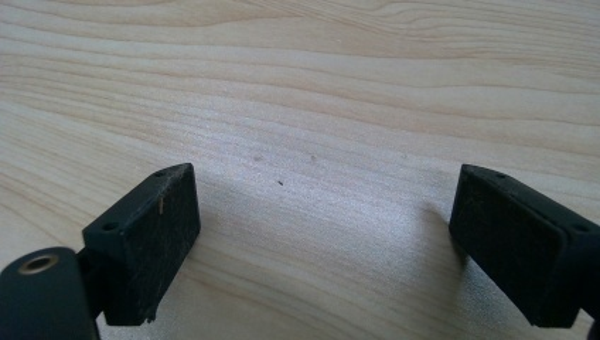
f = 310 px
Which is farther away in this picture, the spot at x=374, y=20 or the spot at x=355, y=160? Given the spot at x=374, y=20 and the spot at x=355, y=160, the farther one from the lens is the spot at x=374, y=20.
what's the real distance the spot at x=145, y=278 to the spot at x=316, y=80 The segment joining the spot at x=145, y=278 and the spot at x=316, y=80 has a length of 98 mm.
If I drew a straight line from the spot at x=463, y=210 to the spot at x=559, y=155, how long would it be? A string stretched from the spot at x=463, y=210 to the spot at x=559, y=155 would measure 62 mm.
